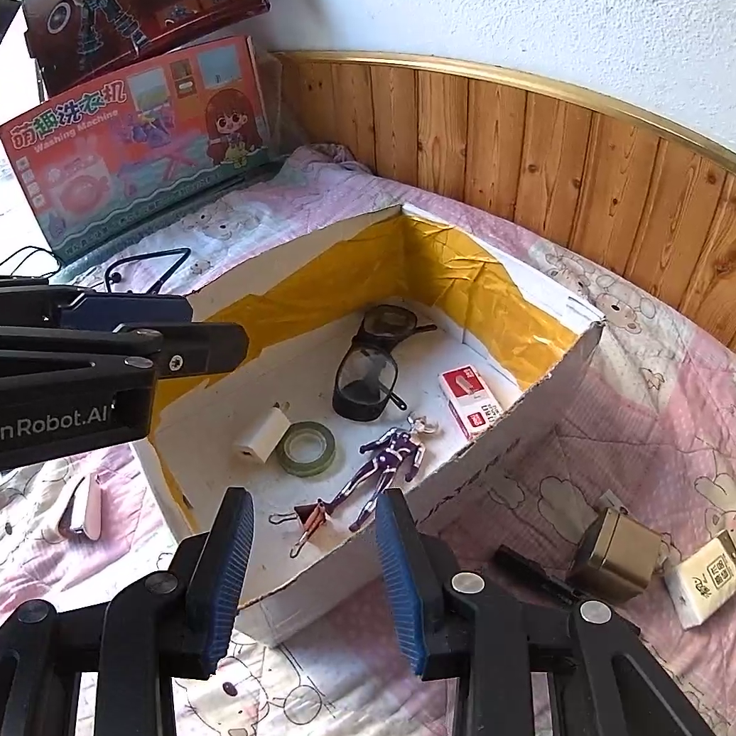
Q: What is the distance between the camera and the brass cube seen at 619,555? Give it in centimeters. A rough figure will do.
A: 22 cm
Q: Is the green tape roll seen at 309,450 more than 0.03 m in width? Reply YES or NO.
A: YES
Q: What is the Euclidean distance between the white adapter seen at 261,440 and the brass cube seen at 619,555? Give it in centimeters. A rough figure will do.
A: 28 cm
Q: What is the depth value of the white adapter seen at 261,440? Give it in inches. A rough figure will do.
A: 13 in
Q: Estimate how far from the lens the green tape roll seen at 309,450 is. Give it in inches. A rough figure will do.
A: 14 in
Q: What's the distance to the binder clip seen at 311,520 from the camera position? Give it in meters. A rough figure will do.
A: 0.29 m
